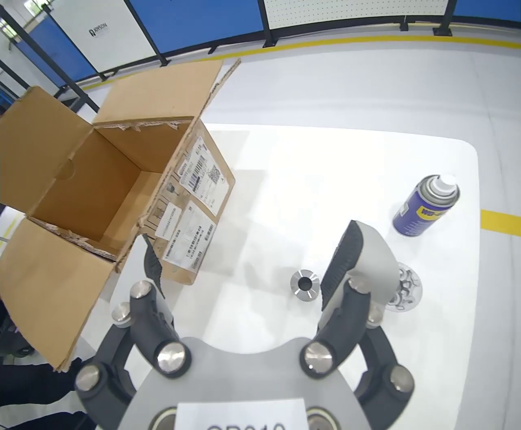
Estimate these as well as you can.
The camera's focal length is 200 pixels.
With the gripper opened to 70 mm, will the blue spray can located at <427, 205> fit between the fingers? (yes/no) yes
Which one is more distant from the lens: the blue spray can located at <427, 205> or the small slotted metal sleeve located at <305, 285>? the small slotted metal sleeve
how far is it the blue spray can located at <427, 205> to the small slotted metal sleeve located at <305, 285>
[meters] 0.184 m
